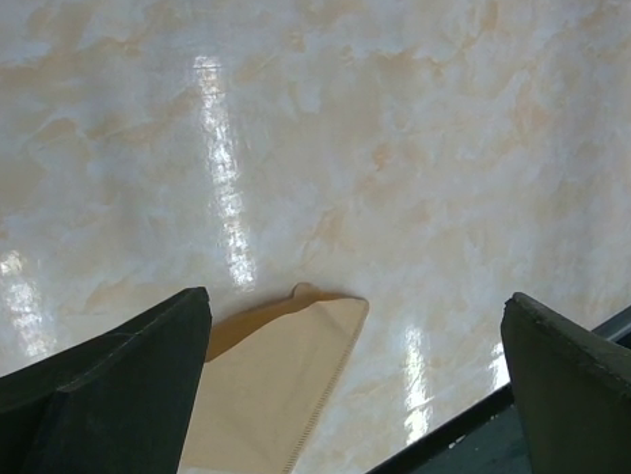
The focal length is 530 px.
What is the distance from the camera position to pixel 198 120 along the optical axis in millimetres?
234

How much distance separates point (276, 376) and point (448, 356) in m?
0.14

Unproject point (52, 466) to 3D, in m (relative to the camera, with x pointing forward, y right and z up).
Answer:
(0.077, -0.037, -0.033)

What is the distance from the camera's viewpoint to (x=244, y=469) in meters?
0.29

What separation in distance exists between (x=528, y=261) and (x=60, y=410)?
0.37 meters

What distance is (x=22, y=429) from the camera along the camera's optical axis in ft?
0.23

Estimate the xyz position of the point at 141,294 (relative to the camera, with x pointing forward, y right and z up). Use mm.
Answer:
(240, -77, -25)

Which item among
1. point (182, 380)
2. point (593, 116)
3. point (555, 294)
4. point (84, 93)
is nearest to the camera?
point (182, 380)

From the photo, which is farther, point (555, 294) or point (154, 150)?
point (555, 294)

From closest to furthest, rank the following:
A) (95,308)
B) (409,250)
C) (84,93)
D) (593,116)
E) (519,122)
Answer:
1. (84,93)
2. (95,308)
3. (409,250)
4. (519,122)
5. (593,116)

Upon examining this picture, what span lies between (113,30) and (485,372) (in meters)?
0.33

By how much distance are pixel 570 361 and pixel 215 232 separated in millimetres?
182

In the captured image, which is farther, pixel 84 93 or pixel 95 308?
pixel 95 308

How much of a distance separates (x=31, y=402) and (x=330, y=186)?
0.707ft

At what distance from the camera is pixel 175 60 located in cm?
22.3

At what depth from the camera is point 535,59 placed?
0.34 m

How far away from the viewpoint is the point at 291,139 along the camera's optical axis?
0.853ft

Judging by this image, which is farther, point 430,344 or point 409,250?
point 430,344

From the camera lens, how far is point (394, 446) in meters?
0.36

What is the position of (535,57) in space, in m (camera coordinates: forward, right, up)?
(0.340, 0.145, 0.118)

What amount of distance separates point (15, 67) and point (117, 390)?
0.492ft

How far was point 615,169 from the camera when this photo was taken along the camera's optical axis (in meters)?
0.43

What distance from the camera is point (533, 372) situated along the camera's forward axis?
119 mm
